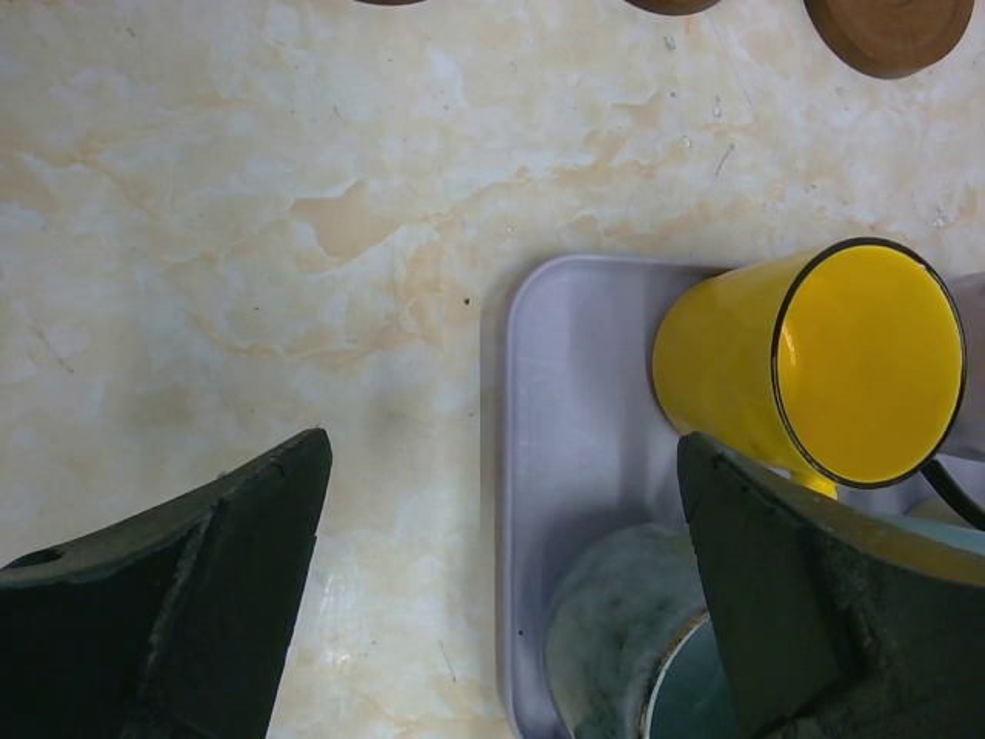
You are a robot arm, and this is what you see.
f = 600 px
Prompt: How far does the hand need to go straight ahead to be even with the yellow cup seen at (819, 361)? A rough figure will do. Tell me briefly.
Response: 10 cm.

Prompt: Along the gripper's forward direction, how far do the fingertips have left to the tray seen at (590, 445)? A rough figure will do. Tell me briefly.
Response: 7 cm along the approach axis.

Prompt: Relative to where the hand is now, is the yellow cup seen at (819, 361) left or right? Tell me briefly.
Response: Right, no doubt.

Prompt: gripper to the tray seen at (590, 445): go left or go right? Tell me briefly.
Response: right

